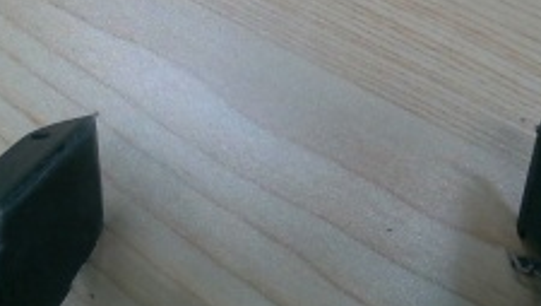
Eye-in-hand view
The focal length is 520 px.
ok so point column 311, row 6 and point column 85, row 271, which one is further away from the camera in this shot
Point column 311, row 6.
Work out how far point column 66, row 275 is from the camera's viewpoint. (Unit: mm) A rough figure will do. Spell it out.
Seventy-eight millimetres.
Is point column 417, row 162 out past 300 millimetres from the camera?
Nope.
which one closer to camera, point column 268, row 280 or point column 121, row 25?
Point column 268, row 280.
